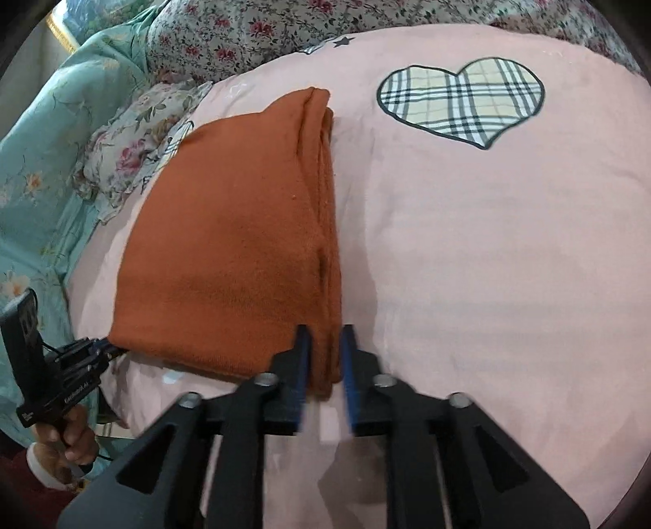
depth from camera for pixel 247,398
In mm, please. I'd say 70 millimeters.
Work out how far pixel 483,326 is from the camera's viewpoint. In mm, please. I'd estimate 95 millimeters.
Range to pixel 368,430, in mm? I'd estimate 67 millimeters.
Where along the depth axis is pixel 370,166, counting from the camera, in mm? Somewhere near 189 millimeters.
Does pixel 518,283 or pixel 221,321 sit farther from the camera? Pixel 221,321 is further away.
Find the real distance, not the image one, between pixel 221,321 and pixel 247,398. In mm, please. Roughly 71 millimeters in a straight line.
